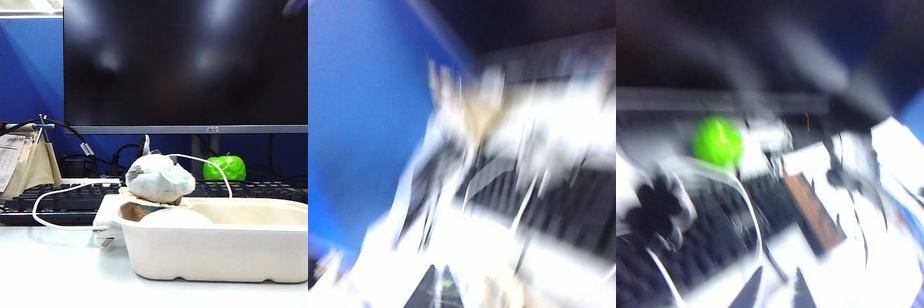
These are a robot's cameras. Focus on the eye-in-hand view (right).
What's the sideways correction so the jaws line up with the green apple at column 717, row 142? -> 14 centimeters to the left.
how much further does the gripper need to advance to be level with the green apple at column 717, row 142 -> 36 centimeters.
